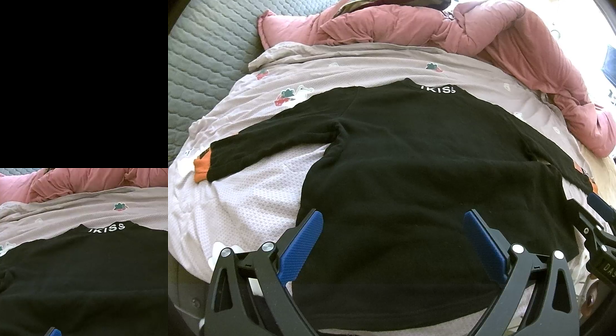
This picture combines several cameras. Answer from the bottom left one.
Which is farther out, point (19, 324) or point (140, 215)?
Point (140, 215).
between the black sweater located at (111, 311) and point (15, 184) which is further from camera
Point (15, 184).
Say which is more distant from the camera: point (78, 324) or point (61, 204).
Point (61, 204).
Point (36, 319) closer than 60 centimeters to the lens? Answer yes or no.
Yes.
the depth at point (33, 335)?
22.6 centimeters.
